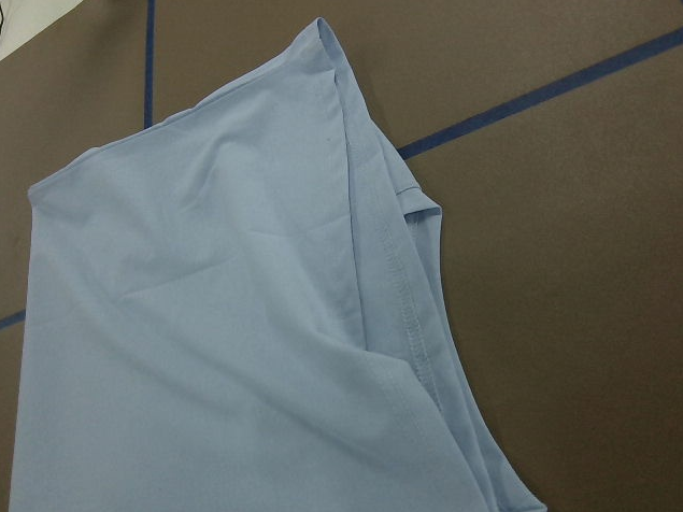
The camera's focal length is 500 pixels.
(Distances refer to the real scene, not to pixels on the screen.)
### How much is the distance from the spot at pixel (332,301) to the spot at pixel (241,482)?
approx. 117mm

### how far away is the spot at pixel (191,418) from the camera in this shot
approx. 320mm

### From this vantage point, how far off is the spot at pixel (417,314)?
approx. 275mm

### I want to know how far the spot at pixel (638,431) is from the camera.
approx. 214mm

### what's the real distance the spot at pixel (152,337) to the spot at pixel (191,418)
approx. 73mm

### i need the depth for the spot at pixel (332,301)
approx. 303mm

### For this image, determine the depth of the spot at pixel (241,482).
approx. 289mm

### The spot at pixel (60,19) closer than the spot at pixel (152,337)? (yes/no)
no

